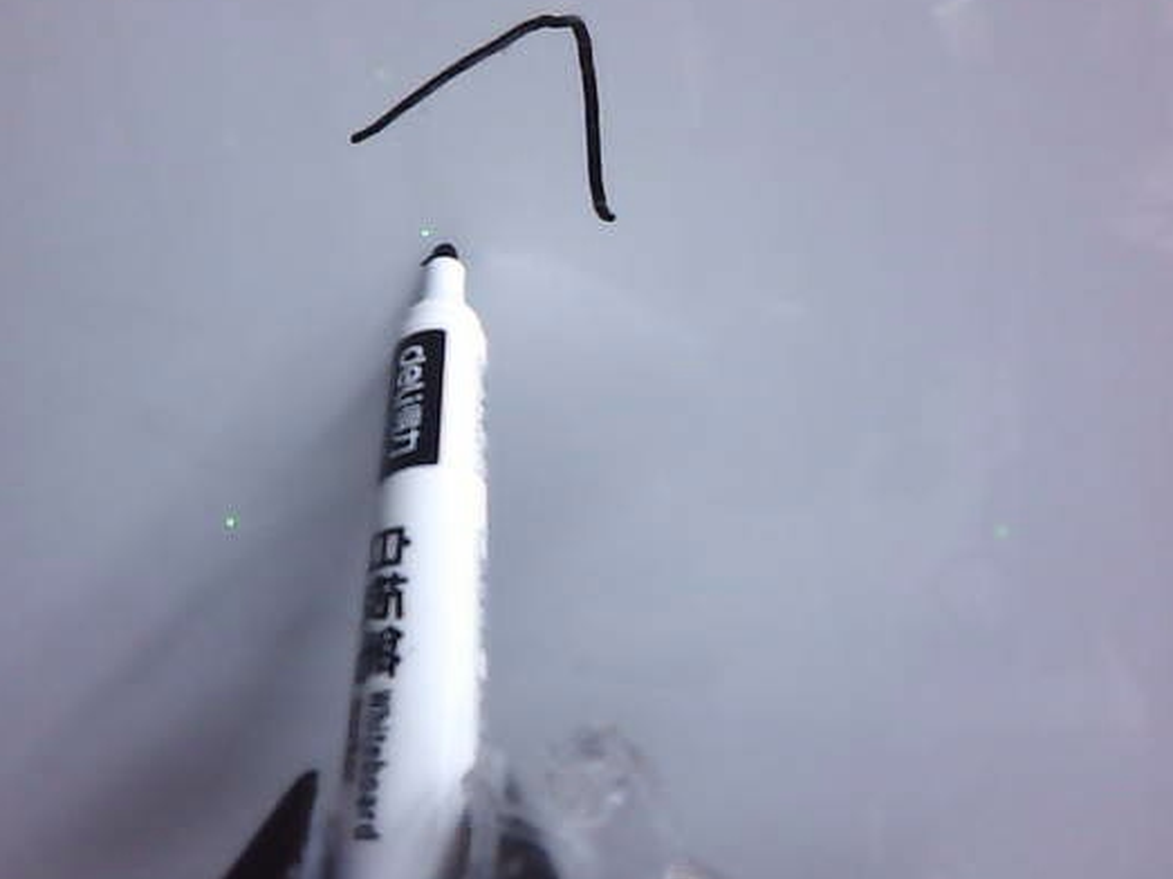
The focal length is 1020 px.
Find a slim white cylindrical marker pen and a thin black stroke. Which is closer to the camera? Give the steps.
Slim white cylindrical marker pen: pixel (413, 732), depth ≈ 10.3 cm
Thin black stroke: pixel (593, 151), depth ≈ 16.9 cm
Comparison: 10.3 < 16.9
Closer to the camera: slim white cylindrical marker pen
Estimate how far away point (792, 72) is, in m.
0.158
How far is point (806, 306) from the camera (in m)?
0.166
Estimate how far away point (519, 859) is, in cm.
8.4
